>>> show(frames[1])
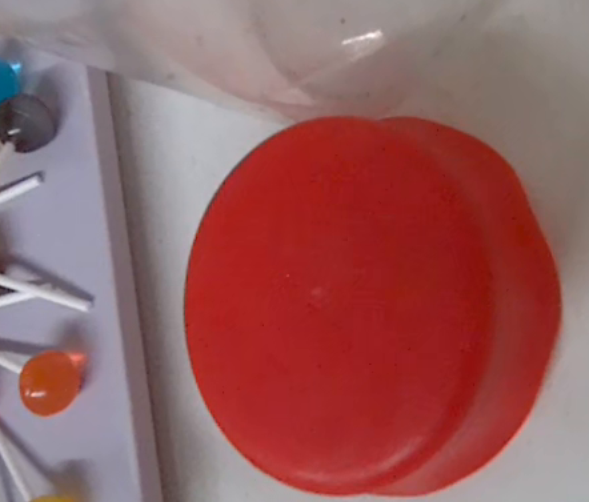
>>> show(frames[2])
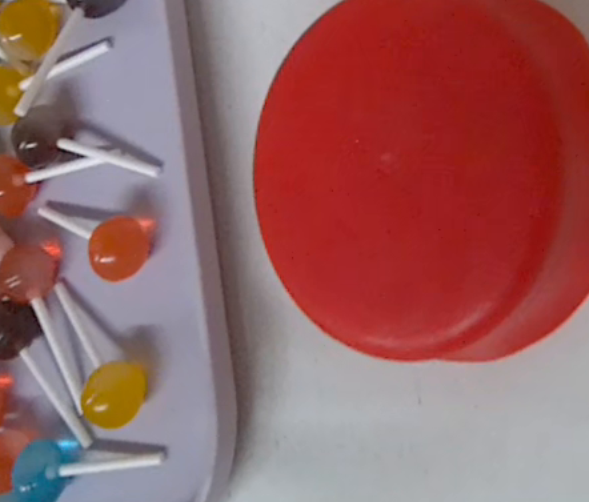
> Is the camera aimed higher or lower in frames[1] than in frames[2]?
higher
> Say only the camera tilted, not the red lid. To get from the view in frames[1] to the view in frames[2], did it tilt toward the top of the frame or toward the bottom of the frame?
toward the bottom of the frame
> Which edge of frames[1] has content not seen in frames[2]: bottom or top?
top
